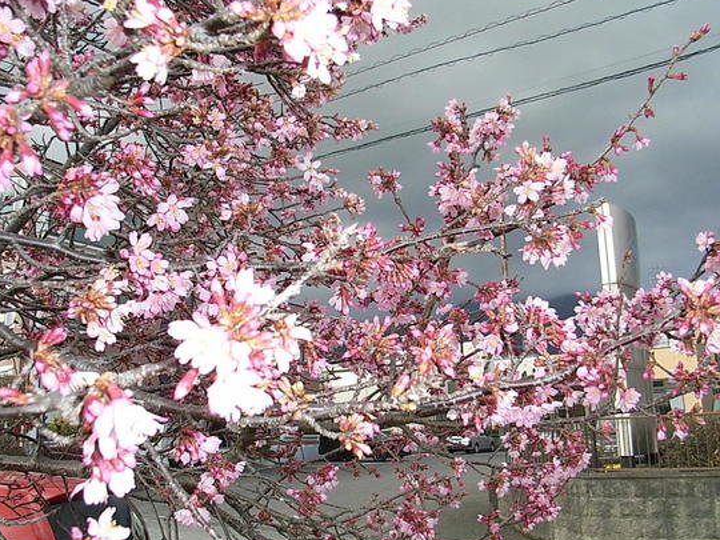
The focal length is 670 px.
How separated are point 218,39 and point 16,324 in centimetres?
387

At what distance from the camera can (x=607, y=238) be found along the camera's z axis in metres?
10.7

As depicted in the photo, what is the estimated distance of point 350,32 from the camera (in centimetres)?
205

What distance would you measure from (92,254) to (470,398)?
1709 mm

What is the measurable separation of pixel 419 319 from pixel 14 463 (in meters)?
2.21

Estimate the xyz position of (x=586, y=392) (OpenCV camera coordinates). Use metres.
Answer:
(1.02, 0.56, 3.07)

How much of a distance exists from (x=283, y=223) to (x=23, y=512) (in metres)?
2.41

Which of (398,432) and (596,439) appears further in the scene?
(596,439)

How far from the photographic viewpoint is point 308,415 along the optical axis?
185cm

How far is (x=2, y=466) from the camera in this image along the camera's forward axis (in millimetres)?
3033

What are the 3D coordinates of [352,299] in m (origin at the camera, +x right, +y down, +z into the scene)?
(-0.04, 0.14, 3.28)

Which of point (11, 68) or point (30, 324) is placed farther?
point (30, 324)

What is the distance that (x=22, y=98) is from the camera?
4.81 ft

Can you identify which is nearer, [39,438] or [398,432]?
[39,438]

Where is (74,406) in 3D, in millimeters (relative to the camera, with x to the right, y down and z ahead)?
(-607, 289, 1408)

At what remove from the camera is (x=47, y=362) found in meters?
1.57

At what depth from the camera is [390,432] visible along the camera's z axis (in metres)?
3.72

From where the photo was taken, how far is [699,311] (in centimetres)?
238

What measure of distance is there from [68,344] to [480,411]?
1.95m

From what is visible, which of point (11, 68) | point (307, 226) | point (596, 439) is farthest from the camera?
point (596, 439)

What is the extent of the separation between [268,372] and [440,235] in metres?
1.69

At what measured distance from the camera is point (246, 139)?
427 cm

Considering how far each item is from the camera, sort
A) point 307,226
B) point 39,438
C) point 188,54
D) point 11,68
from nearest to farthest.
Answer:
point 188,54
point 11,68
point 39,438
point 307,226
